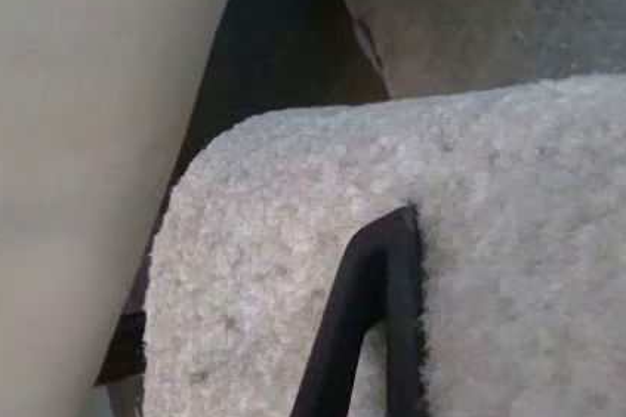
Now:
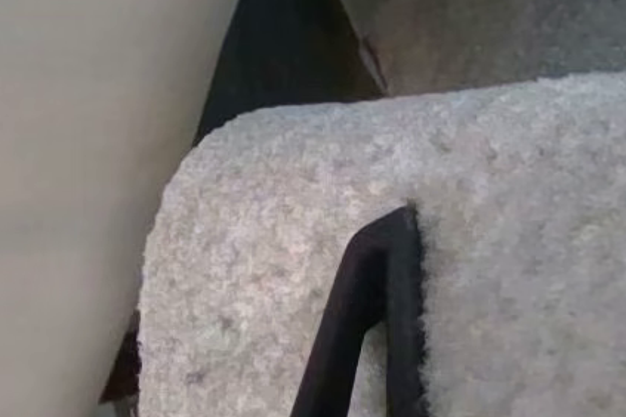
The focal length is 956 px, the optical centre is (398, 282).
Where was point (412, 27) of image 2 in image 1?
[408, 6]
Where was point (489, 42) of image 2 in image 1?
[487, 23]
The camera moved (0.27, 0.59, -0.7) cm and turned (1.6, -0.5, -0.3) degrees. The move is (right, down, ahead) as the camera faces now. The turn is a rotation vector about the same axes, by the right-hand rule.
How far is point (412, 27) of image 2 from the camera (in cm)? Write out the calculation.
In image 1: (408, 6)
Lens distortion: small
With the camera's turn undone = (408, 6) rotated by (-1.6, 0.5, 0.3) degrees = (418, 35)
Parallax in y = 35 − 27 = 8 px, too small to triangulate
Estimated depth ≈ 45.5 cm
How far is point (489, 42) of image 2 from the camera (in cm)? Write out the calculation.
In image 1: (487, 23)
Lens distortion: small
With the camera's turn undone = (487, 23) rotated by (-1.6, 0.5, 0.3) degrees = (496, 52)
Parallax in y = 52 − 42 = 10 px
Pixels from centre = 52 − 282 = -230 px
Depth = (focal length × move down − pixels from centre × move ahead) / parallax = (956 × 0.59 − (-230) × (-0.7)) / 10 = (564.04 − 161) / 10 = 403.04 / 10 = 40.3 cm
